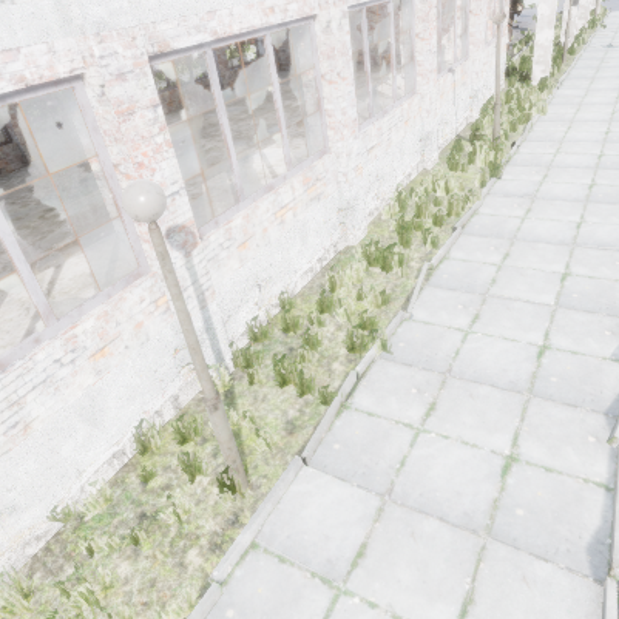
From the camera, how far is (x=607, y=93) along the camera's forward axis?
54.3ft

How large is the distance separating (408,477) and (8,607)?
3940 millimetres

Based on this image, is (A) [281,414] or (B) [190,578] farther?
(A) [281,414]

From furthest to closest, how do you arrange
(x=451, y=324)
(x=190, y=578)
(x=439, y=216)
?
(x=439, y=216), (x=451, y=324), (x=190, y=578)

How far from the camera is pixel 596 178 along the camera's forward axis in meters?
10.9

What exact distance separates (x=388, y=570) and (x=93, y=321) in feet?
12.5

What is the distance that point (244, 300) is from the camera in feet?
24.3

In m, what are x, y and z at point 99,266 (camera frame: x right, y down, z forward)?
(-3.35, -0.70, 7.92)

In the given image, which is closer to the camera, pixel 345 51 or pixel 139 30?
pixel 139 30

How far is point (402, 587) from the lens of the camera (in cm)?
436

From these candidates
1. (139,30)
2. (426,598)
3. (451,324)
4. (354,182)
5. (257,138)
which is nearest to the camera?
(426,598)

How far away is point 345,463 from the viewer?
5.53 metres

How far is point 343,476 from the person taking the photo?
213 inches

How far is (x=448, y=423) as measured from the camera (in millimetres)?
5783

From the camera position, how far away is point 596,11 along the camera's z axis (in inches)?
1182

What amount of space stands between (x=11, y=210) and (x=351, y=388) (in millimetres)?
9083

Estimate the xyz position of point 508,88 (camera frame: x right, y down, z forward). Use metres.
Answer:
(7.57, -8.41, 18.50)

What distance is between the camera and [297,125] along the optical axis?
546 inches

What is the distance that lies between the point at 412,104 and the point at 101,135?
338 inches

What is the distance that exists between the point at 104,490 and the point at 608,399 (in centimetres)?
580

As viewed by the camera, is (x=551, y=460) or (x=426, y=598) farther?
(x=551, y=460)

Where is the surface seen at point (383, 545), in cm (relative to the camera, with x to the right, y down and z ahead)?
(70, 222, 470)

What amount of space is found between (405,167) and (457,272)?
4428 millimetres
